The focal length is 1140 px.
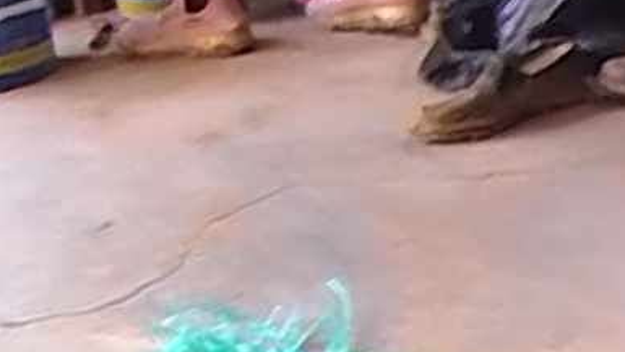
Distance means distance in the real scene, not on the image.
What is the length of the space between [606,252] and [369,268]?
0.21m

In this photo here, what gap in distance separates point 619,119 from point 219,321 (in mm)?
560

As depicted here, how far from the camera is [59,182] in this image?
1.32 metres

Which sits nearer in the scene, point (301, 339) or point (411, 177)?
point (301, 339)

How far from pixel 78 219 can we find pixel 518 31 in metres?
0.59

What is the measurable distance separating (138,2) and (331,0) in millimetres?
345

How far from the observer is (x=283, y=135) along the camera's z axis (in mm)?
1373

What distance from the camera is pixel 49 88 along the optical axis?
168.2cm

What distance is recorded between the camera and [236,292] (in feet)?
3.30

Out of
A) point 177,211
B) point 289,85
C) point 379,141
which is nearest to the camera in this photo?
point 177,211

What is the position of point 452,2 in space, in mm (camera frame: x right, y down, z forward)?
(185, -230, 1502)

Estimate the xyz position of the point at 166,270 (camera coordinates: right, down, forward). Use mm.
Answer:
(-136, 88, 1075)

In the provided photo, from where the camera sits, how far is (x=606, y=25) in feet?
4.48

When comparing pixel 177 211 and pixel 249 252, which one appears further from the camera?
pixel 177 211

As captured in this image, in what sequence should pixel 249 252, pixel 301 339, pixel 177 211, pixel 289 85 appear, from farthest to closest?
pixel 289 85
pixel 177 211
pixel 249 252
pixel 301 339

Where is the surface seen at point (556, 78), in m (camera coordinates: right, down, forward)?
(0.283, -0.113, 1.312)

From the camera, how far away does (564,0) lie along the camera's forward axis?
54.63 inches

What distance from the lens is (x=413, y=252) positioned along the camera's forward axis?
3.461 ft

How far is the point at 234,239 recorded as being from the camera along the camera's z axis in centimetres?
111.8

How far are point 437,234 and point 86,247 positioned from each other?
352mm

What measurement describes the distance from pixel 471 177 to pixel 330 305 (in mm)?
329

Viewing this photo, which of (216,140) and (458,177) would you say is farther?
(216,140)

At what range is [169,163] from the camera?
1.35 meters
